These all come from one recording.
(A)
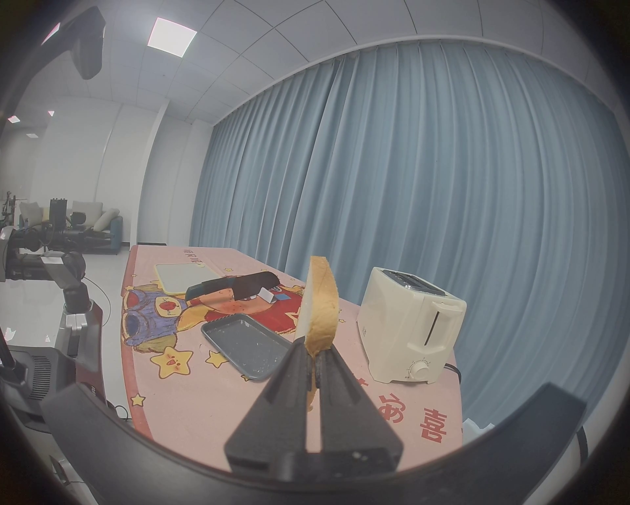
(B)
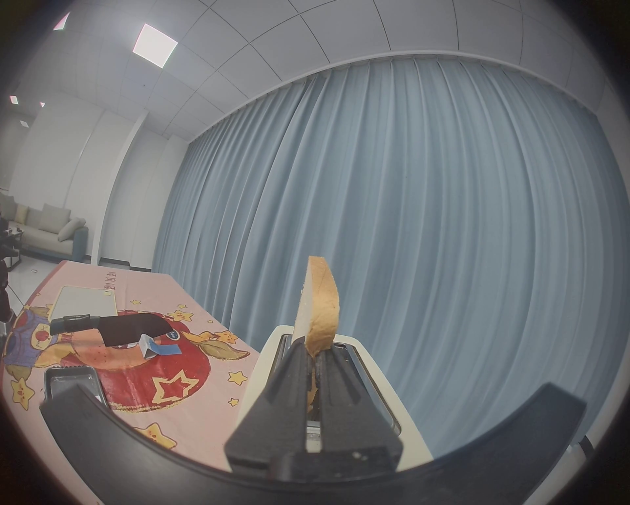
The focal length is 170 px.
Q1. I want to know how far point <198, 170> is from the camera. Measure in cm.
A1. 196.3 centimetres

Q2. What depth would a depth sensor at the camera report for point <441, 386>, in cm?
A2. 46.4 centimetres

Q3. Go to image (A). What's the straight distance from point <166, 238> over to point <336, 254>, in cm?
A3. 359.3 centimetres

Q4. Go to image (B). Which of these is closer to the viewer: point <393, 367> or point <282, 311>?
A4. point <393, 367>

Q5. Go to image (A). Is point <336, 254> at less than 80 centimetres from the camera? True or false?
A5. false

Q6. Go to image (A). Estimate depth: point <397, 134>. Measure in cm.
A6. 83.0 centimetres

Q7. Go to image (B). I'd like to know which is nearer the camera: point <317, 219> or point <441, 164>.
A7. point <441, 164>

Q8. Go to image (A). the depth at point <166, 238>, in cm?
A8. 278.7 centimetres

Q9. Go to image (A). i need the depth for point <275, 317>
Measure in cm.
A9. 37.0 centimetres

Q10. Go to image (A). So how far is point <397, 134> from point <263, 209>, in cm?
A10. 125.0 centimetres

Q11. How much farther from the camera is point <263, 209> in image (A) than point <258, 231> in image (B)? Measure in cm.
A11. 49.9 centimetres

